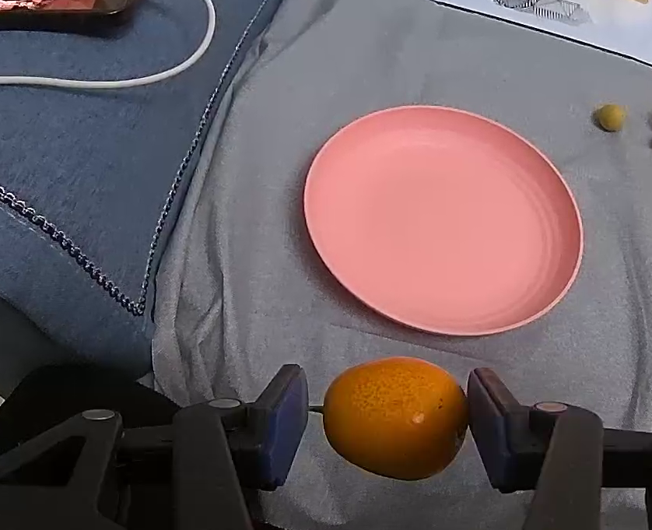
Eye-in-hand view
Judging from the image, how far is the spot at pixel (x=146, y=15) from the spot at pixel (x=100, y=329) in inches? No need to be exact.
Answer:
The distance of the spot at pixel (x=146, y=15) from the spot at pixel (x=100, y=329) is about 7 inches.
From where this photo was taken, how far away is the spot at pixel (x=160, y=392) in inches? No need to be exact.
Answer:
Along the camera's viewing axis, the spot at pixel (x=160, y=392) is 13 inches out.
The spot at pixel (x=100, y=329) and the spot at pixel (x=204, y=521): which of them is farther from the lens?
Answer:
Of the pair the spot at pixel (x=100, y=329) and the spot at pixel (x=204, y=521), the one farther out is the spot at pixel (x=100, y=329).
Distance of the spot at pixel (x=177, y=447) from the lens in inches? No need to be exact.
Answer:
From where the picture was taken, the spot at pixel (x=177, y=447) is about 4 inches away.
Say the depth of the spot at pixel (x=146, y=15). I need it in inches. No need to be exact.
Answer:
The spot at pixel (x=146, y=15) lies at roughly 12 inches from the camera.
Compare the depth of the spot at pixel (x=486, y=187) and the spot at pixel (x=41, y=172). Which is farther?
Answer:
Of the spot at pixel (x=486, y=187) and the spot at pixel (x=41, y=172), the one with the larger depth is the spot at pixel (x=486, y=187).
